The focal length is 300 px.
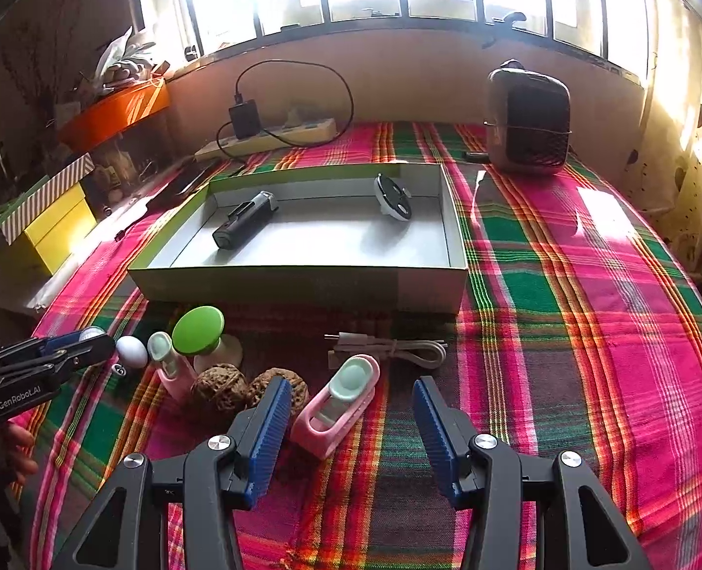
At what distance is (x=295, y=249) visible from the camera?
235 mm

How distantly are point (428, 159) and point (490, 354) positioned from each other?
0.283m

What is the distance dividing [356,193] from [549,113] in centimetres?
25.4

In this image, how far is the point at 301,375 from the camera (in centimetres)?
15.5

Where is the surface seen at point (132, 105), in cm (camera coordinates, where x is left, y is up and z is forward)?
(40.6, 35.0, 38.0)

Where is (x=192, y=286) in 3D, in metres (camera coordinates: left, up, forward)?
(0.109, 0.000, 0.187)

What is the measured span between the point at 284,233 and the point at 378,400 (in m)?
0.168

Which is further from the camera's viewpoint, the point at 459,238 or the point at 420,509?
the point at 459,238

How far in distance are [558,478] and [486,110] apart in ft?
1.221

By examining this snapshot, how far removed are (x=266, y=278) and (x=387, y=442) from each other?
0.364 ft

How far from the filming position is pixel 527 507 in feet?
0.289

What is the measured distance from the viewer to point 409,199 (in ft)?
0.888

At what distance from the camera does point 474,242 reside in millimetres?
223

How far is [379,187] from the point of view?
232 mm

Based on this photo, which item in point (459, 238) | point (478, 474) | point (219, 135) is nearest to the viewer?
point (478, 474)

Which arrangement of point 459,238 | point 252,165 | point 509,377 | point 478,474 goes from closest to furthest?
point 478,474 → point 509,377 → point 459,238 → point 252,165

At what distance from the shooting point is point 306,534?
3.72 inches

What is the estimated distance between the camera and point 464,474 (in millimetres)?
64

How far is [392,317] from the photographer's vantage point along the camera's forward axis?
0.572 feet

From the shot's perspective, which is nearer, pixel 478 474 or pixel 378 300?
pixel 478 474

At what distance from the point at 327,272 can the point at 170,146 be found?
643 mm

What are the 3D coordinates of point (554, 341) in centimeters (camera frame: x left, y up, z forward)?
(-12.2, -3.1, 14.9)

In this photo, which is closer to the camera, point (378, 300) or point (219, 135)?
point (378, 300)
